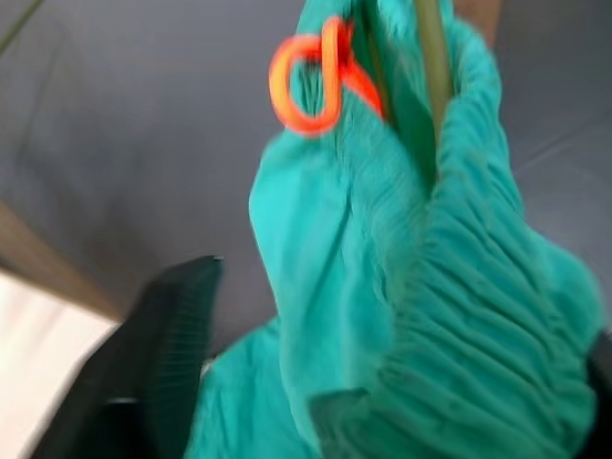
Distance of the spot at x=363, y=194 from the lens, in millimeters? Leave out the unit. 113
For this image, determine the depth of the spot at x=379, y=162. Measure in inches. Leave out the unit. 4
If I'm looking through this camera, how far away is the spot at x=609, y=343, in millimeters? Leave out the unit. 68
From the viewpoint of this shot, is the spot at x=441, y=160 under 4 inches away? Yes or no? Yes
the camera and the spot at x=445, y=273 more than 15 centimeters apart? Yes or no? No
